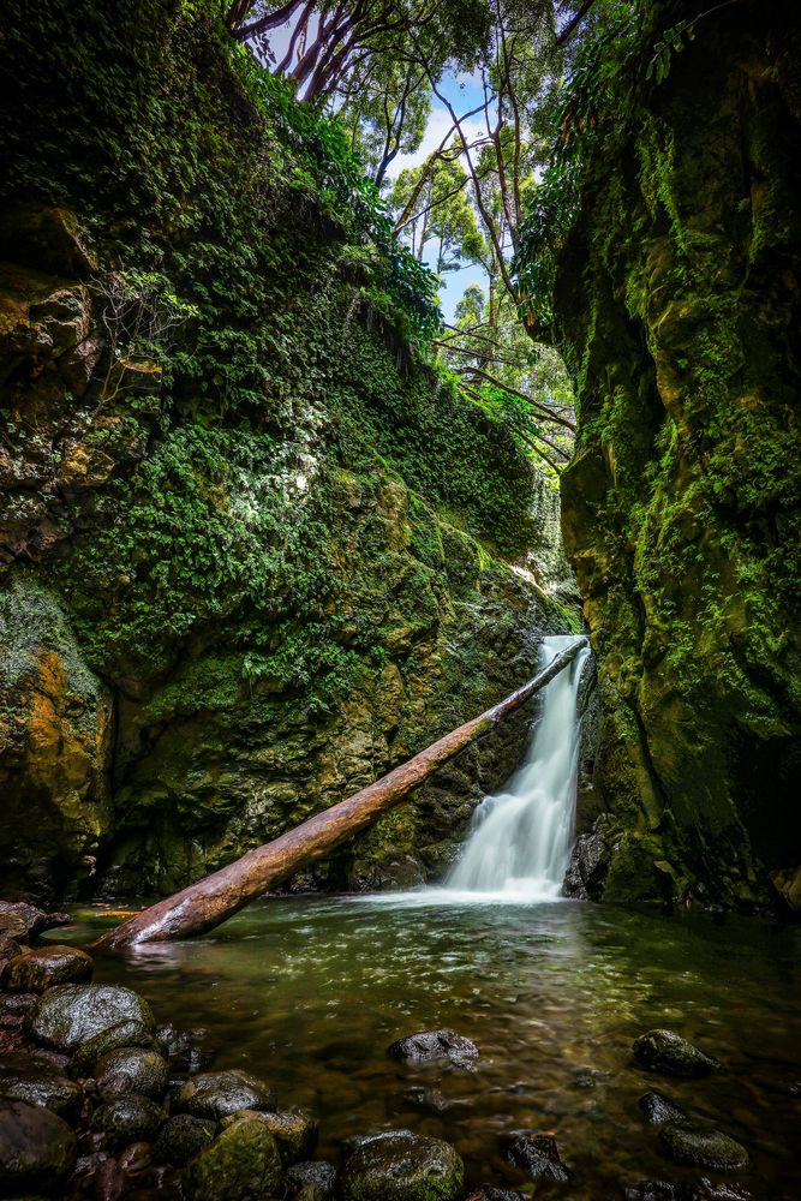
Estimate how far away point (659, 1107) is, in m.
2.084
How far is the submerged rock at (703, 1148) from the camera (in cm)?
184.5
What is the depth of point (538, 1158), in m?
1.854
